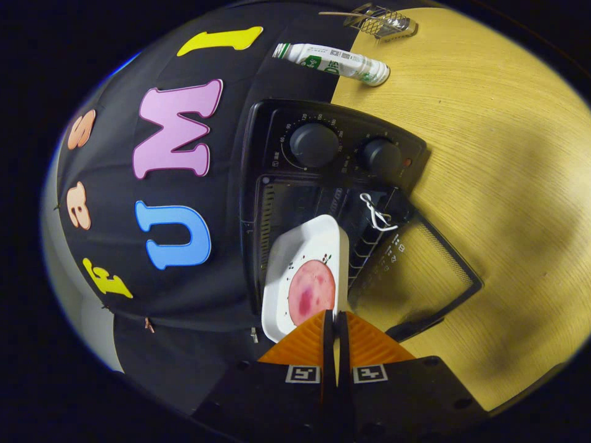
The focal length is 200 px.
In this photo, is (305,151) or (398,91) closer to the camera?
(305,151)

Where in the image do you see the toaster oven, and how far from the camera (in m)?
[327, 185], 0.176 m

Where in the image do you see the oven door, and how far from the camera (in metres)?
(431, 271), 0.182 metres

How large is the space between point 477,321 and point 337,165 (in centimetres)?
23.0

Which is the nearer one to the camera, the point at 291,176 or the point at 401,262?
the point at 291,176

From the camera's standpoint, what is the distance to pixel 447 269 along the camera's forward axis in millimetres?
162

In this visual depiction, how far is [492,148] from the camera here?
10.8cm

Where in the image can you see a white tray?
[302, 258]

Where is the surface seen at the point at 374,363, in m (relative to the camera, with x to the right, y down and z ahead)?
(0.032, 0.077, 0.066)

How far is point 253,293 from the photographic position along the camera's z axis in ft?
0.884

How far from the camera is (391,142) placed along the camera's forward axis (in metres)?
0.153

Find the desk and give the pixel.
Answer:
[524,185]

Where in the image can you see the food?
(311, 291)

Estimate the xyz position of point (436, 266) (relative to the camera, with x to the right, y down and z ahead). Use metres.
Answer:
(0.153, 0.057, 0.176)

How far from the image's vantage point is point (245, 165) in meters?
0.149

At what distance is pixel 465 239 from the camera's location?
0.148 meters

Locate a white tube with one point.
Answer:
(333,61)

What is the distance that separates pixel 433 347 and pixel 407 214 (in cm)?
20.5

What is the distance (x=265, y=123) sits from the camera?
12.9 centimetres

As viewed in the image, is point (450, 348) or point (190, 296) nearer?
point (450, 348)

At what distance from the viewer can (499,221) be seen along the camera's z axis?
0.109 m

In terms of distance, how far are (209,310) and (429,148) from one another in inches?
41.38

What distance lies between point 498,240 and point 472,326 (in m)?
0.111
